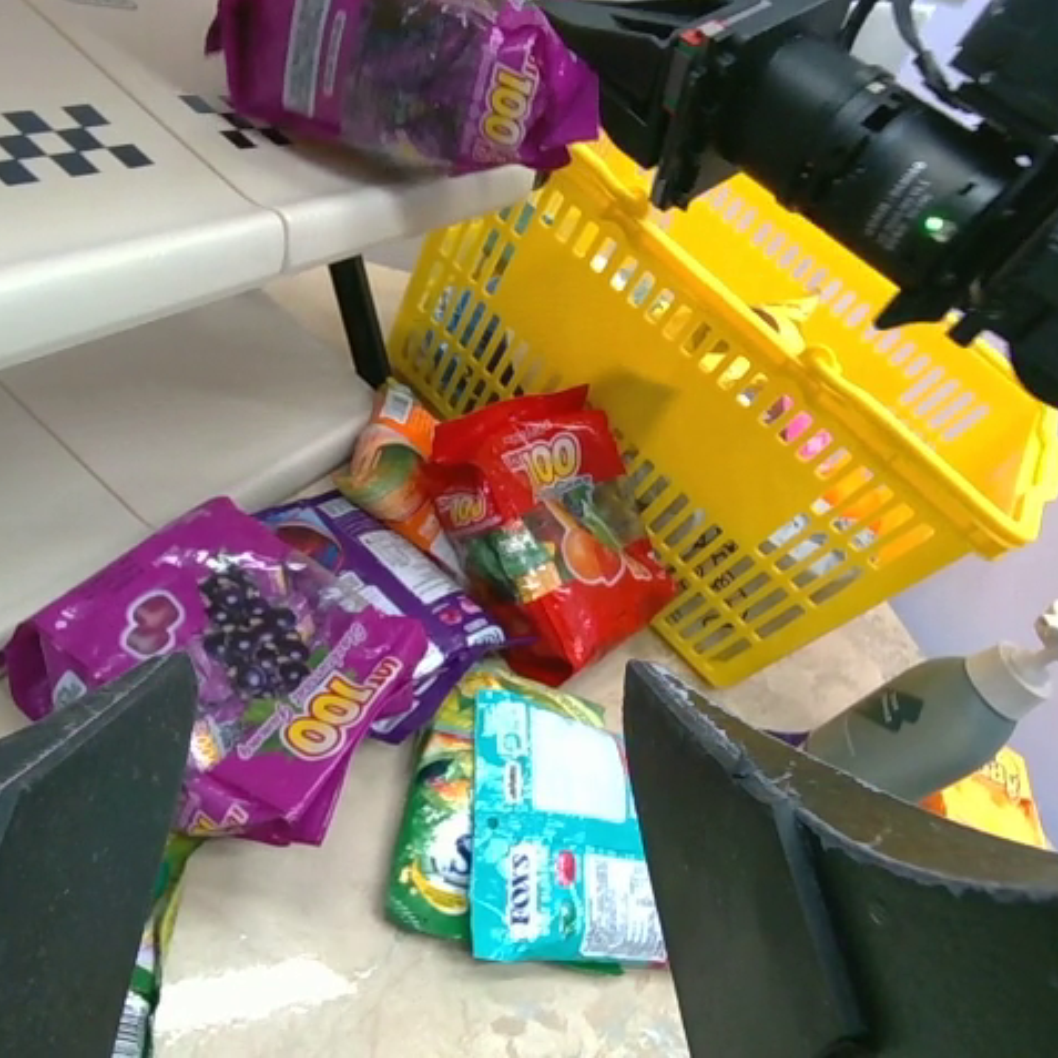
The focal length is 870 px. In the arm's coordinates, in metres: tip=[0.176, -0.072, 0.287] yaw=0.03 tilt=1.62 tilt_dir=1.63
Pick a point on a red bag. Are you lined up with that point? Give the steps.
Red bag: at (524, 471)
Where the gripper would land if it went straight down: (115, 1043)
Offset right in the image: about 0.158 m
Offset up in the image: about 0.329 m
Image right, in the arm's axes = (cos(yaw), sin(yaw)) = (cos(0.03), sin(0.03)) = (1.000, 0.030)
Image up, in the arm's axes = (-sin(yaw), cos(yaw)) = (-0.030, 1.000)
Move = offset right * image right + offset up * image up = 0.158 * (1.000, 0.030) + 0.329 * (-0.030, 1.000) = (0.148, 0.334) m
Goal = tip + move = (0.176, -0.072) + (0.148, 0.334) = (0.324, 0.262) m
Distance to move = sqrt(0.148^2 + 0.334^2) = 0.365 m
Lined up (within 0.02 m)? 0.365 >= 0.02, so no
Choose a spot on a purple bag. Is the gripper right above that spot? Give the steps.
Purple bag: at (373, 560)
Where the gripper would land if it went straight down: (115, 1043)
Offset right in the image: about 0.080 m
Offset up in the image: about 0.263 m
Image right, in the arm's axes = (cos(yaw), sin(yaw)) = (cos(0.03), sin(0.03)) = (1.000, 0.030)
Image up, in the arm's axes = (-sin(yaw), cos(yaw)) = (-0.030, 1.000)
Move = offset right * image right + offset up * image up = 0.080 * (1.000, 0.030) + 0.263 * (-0.030, 1.000) = (0.072, 0.265) m
Goal = tip + move = (0.176, -0.072) + (0.072, 0.265) = (0.248, 0.193) m
Distance to move = sqrt(0.072^2 + 0.265^2) = 0.275 m
Lined up (within 0.02 m)? 0.275 >= 0.02, so no
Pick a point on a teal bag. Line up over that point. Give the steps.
Teal bag: at (560, 886)
Where the gripper would land if it went straight down: (115, 1043)
Offset right in the image: about 0.194 m
Offset up in the image: about 0.091 m
Image right, in the arm's axes = (cos(yaw), sin(yaw)) = (cos(0.03), sin(0.03)) = (1.000, 0.030)
Image up, in the arm's axes = (-sin(yaw), cos(yaw)) = (-0.030, 1.000)
Move = offset right * image right + offset up * image up = 0.194 * (1.000, 0.030) + 0.091 * (-0.030, 1.000) = (0.191, 0.097) m
Goal = tip + move = (0.176, -0.072) + (0.191, 0.097) = (0.367, 0.025) m
Distance to move = sqrt(0.191^2 + 0.097^2) = 0.214 m
Already lined up (within 0.02 m)? 0.214 >= 0.02, so no
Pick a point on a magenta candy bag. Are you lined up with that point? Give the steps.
Magenta candy bag: at (462, 83)
Where the gripper would land if it went straight down: (115, 1043)
Offset right in the image: about 0.008 m
Offset up in the image: about 0.274 m
Image right, in the arm's axes = (cos(yaw), sin(yaw)) = (cos(0.03), sin(0.03)) = (1.000, 0.030)
Image up, in the arm's axes = (-sin(yaw), cos(yaw)) = (-0.030, 1.000)
Move = offset right * image right + offset up * image up = 0.008 * (1.000, 0.030) + 0.274 * (-0.030, 1.000) = (0.000, 0.274) m
Goal = tip + move = (0.176, -0.072) + (0.000, 0.274) = (0.176, 0.202) m
Distance to move = sqrt(0.000^2 + 0.274^2) = 0.274 m
Lined up (within 0.02 m)? 0.274 >= 0.02, so no
